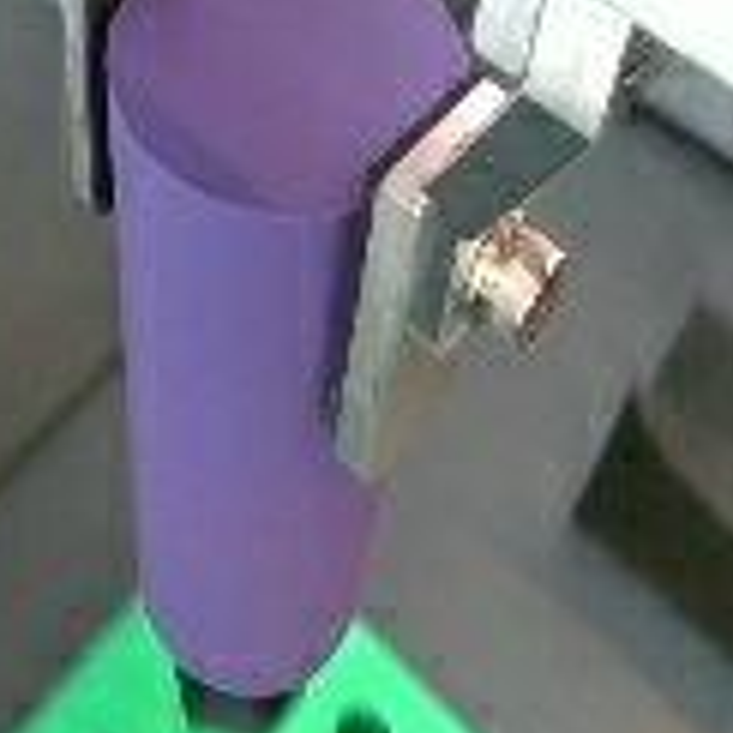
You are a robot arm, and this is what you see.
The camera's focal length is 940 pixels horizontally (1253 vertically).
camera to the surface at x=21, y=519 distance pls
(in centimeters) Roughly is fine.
Roughly 43 centimeters
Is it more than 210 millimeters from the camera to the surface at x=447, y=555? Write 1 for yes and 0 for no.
1
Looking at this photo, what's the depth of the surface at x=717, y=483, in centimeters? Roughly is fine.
Roughly 49 centimeters
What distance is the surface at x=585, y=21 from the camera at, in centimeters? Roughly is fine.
Roughly 10 centimeters
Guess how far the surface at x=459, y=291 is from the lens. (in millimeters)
Roughly 121 millimeters
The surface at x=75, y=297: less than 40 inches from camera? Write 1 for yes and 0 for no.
1
